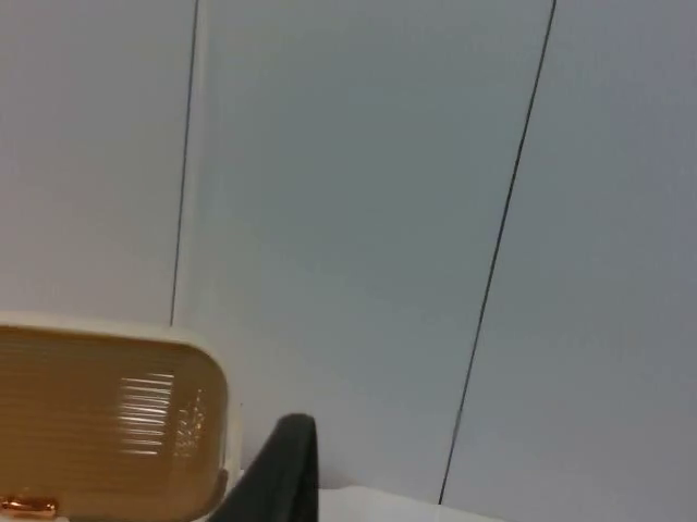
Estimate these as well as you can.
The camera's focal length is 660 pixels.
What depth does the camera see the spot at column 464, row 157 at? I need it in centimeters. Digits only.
76.9

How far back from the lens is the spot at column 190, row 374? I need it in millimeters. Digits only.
644

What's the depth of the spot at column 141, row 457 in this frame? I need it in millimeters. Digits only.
600

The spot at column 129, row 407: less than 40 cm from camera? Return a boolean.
False

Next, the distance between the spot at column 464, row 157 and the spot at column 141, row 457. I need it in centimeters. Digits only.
47.1

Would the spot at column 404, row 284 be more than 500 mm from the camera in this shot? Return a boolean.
True

